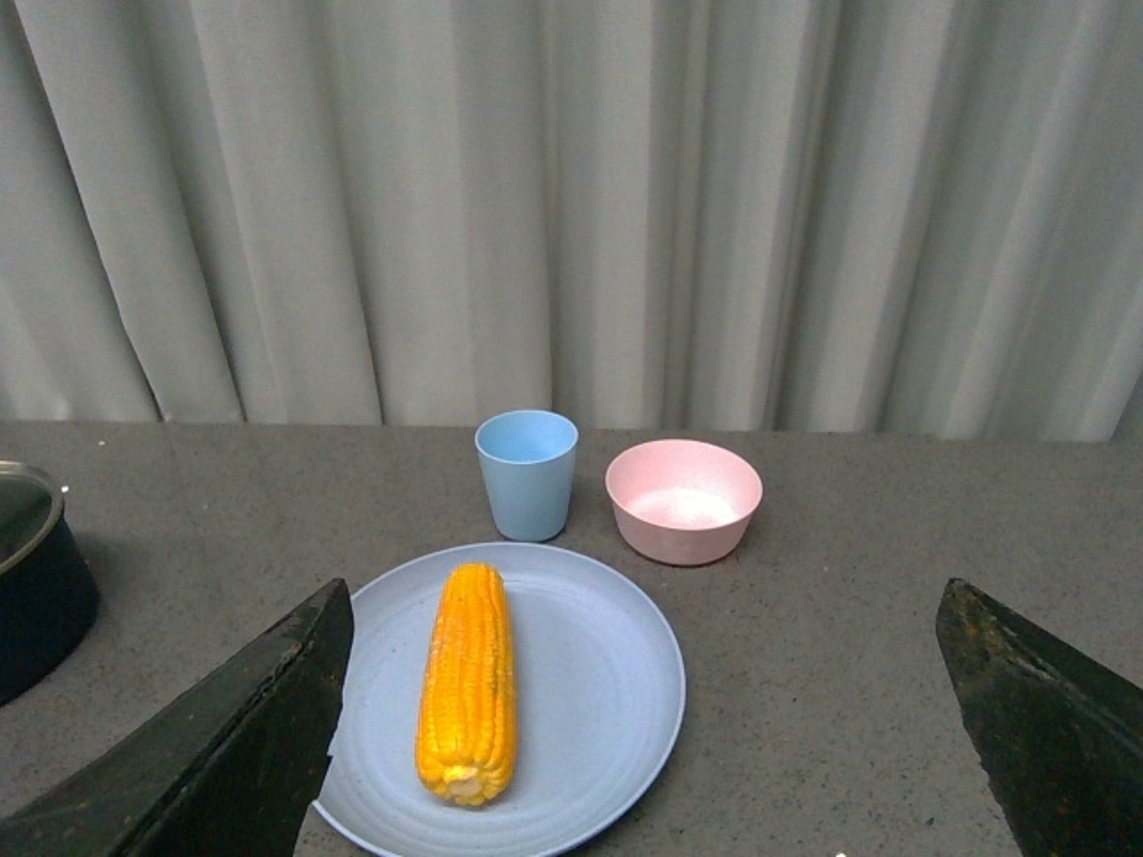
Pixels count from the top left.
1. Quick one: depth of the corn (millimeters)?
376 mm
2. I'm about to grab the corn. How wide is it (millimeters)?
49 mm
3. What distance separates the blue cup @ [527, 472] from the corn @ [467, 679] (millimeters)?
168 mm
4. Is the light blue plate nearer the camera than the blue cup, or is it the reverse?
the light blue plate
5. Camera-to-pink bowl range (millimeters)?
590 mm
